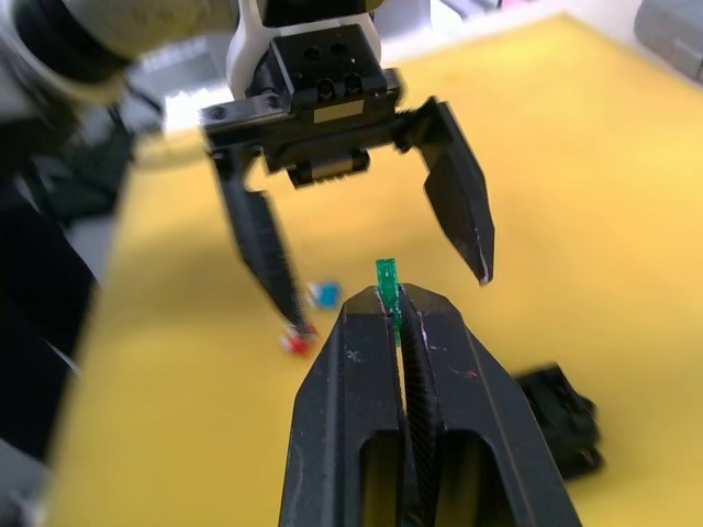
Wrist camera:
What's the depth to the surface at [325, 161]?

Close to 184 millimeters.

What is the depth value of the surface at [330, 288]?

Roughly 273 millimeters.

how far away is the surface at [333, 59] from the camera in this shot

It's 155 millimeters away.

For the log: distance between the surface at [538, 383] and the surface at [559, 422]?

About 18 millimeters apart.

Could you tell me how far apart the surface at [333, 59] and the surface at [325, 161] really are?

approx 43 millimeters

Give me the range from the camera to the surface at [538, 383].

Roughly 187 millimeters from the viewpoint.

Tell me how far into the scene the surface at [427, 380] sits, measured from the camera.

Estimated at 64 millimeters.

